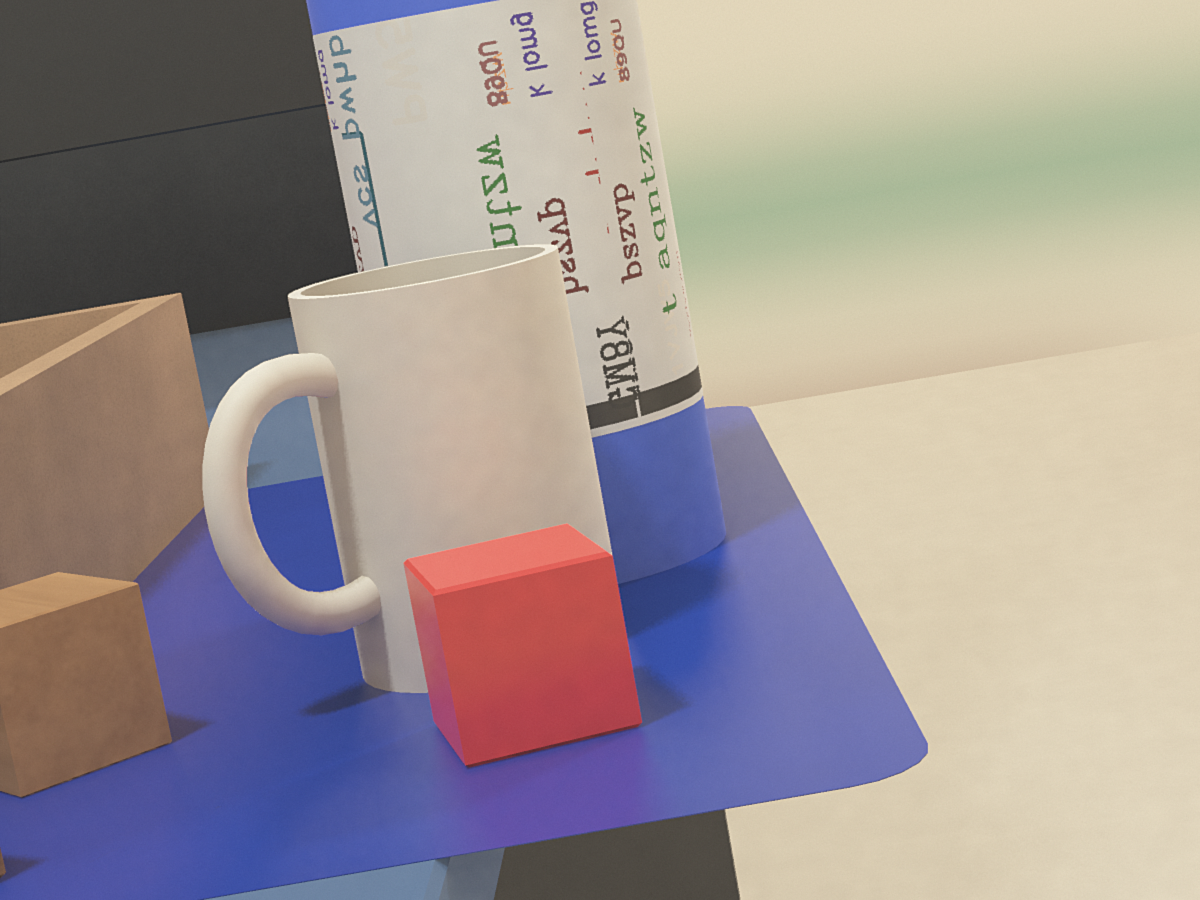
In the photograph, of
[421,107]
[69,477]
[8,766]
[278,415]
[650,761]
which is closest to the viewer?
[650,761]

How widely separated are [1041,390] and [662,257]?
4.144 meters

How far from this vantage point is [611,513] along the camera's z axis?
24.89 inches

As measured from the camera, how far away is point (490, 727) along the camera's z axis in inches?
19.49

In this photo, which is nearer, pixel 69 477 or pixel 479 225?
pixel 479 225

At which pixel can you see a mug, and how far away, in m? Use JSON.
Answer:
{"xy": [414, 436], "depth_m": 0.546}

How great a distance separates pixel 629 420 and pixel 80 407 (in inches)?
7.51

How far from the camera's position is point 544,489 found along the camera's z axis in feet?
1.823

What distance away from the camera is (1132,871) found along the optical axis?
2.215 meters

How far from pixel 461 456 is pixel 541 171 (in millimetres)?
101

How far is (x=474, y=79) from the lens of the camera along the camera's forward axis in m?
0.610

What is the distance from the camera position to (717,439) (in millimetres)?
820

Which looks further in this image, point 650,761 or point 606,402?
point 606,402

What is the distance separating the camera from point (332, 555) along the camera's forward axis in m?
0.739

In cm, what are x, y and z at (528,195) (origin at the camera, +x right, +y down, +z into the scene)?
(-1.8, -6.5, 61.6)

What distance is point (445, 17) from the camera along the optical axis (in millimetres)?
607

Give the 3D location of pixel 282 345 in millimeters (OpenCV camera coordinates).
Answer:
(-179, -59, 1352)

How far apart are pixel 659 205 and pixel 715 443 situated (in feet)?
0.604
